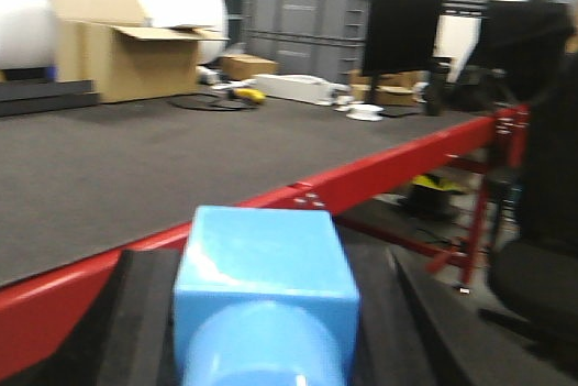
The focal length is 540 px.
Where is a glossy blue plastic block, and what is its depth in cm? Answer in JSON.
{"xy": [266, 295], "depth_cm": 8.8}
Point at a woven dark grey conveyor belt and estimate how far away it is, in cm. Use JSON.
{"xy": [14, 198], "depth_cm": 97.8}
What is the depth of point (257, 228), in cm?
10.8
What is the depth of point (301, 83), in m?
1.992
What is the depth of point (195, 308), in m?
0.088
